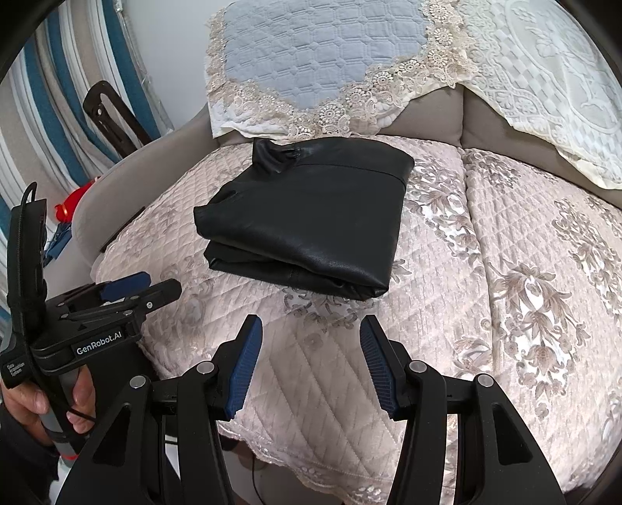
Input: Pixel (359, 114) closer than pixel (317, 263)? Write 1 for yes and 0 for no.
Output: 0
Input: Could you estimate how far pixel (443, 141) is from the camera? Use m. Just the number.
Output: 0.445
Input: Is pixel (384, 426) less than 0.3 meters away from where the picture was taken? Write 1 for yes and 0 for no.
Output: 1
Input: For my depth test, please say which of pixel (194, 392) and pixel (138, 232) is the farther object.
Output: pixel (138, 232)
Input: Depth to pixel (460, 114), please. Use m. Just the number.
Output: 0.389
